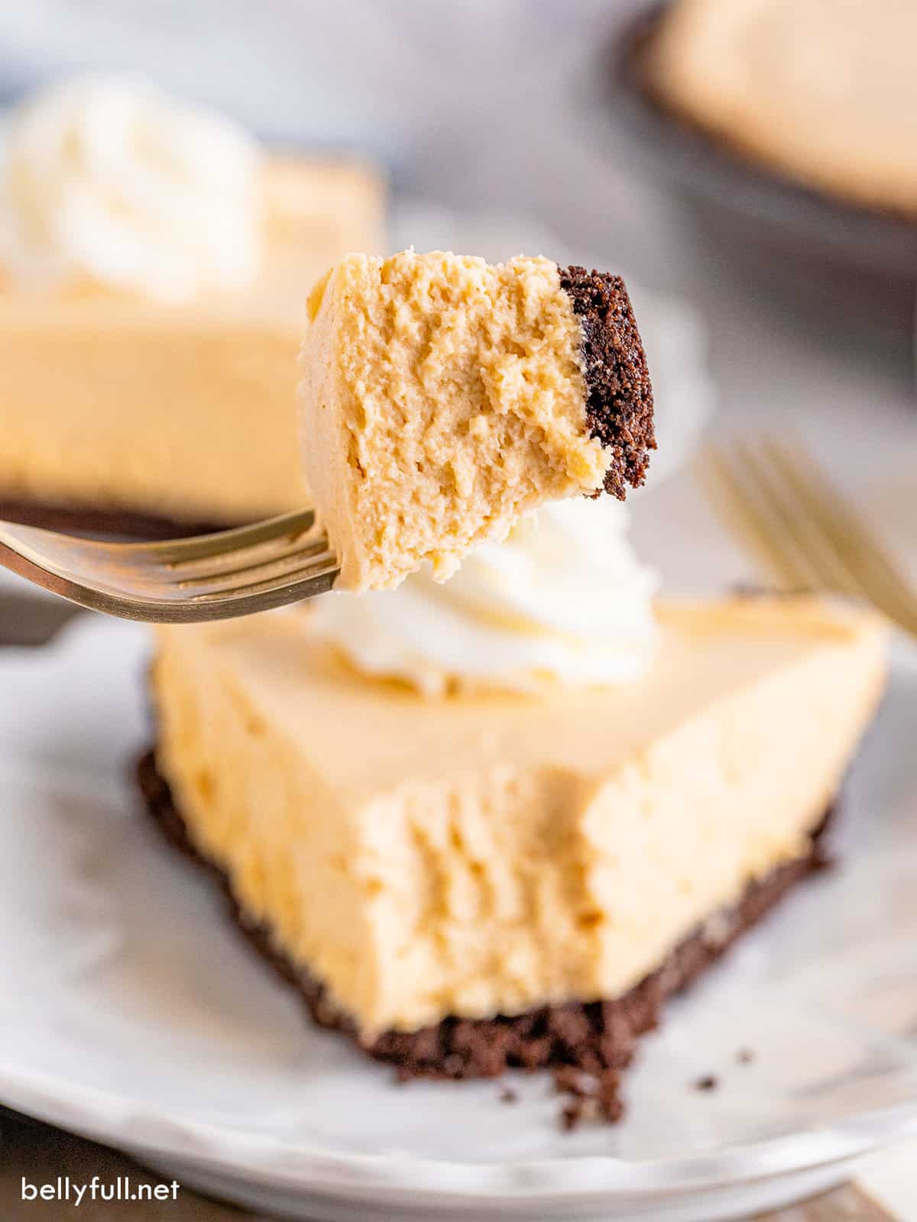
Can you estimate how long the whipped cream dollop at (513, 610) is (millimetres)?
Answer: Taking its longest dimension, the whipped cream dollop at (513, 610) measures about 50 millimetres.
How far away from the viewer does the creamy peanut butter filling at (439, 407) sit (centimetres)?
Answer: The creamy peanut butter filling at (439, 407) has a depth from the camera of 27.2 centimetres.
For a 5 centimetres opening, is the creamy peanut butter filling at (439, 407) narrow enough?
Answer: yep
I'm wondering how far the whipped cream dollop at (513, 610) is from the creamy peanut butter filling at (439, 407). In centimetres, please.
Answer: The actual distance between the creamy peanut butter filling at (439, 407) and the whipped cream dollop at (513, 610) is close to 8.0 centimetres.
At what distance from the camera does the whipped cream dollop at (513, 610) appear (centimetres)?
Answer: Along the camera's viewing axis, the whipped cream dollop at (513, 610) is 34.8 centimetres out.
